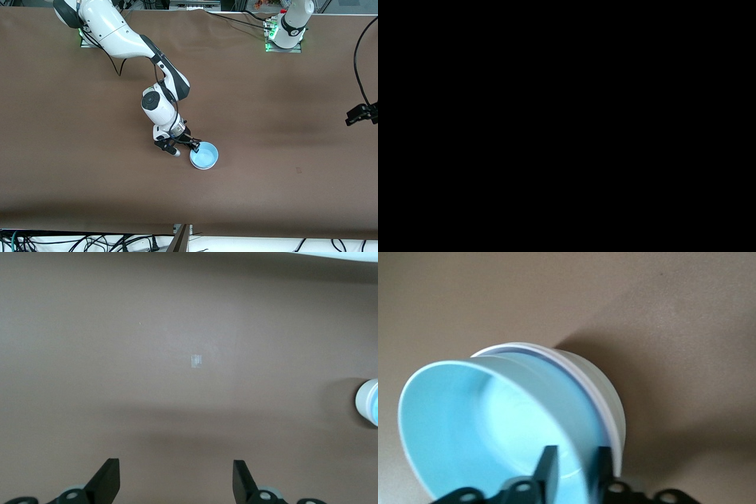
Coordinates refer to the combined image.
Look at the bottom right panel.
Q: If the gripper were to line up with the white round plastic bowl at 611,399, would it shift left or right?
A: Right
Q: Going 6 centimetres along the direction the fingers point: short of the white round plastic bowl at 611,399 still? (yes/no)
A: No
